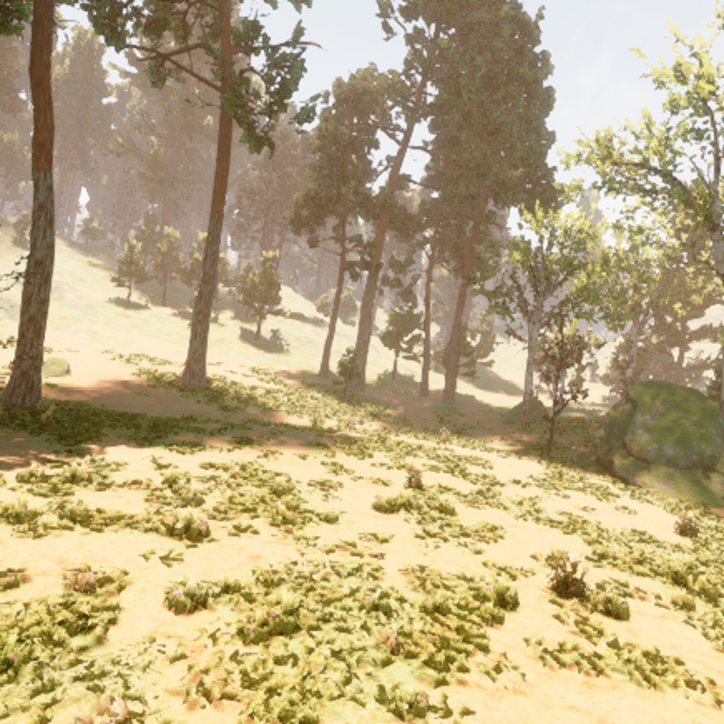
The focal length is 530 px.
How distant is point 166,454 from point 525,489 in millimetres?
11896

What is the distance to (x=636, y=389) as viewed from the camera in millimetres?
27461

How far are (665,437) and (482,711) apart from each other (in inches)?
862

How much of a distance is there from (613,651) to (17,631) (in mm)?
8297

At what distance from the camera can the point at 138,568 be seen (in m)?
8.63

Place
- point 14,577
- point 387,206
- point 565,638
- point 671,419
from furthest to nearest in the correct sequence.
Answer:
point 387,206 > point 671,419 > point 565,638 > point 14,577

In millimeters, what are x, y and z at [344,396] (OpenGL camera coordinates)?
(-1198, -2484, -37707)

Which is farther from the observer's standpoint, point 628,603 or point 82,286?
point 82,286

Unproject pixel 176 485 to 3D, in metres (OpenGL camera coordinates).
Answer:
(-4.38, -2.96, -12.57)

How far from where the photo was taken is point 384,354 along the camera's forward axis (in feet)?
217

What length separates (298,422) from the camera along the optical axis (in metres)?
27.5

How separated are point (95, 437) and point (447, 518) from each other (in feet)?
35.8

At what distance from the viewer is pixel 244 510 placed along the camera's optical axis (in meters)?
11.9

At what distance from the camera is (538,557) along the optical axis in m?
11.6

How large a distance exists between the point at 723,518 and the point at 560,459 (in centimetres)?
932

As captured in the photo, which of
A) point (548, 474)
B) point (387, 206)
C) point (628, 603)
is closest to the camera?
point (628, 603)

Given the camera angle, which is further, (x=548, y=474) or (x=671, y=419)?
(x=671, y=419)

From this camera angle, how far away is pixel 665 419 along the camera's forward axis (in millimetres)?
25262

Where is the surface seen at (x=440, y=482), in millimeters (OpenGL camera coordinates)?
(2623, -4004, -17409)

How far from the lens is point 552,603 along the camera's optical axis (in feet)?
31.4

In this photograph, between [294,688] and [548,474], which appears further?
[548,474]

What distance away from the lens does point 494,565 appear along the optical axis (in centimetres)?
1090

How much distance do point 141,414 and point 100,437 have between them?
216 inches
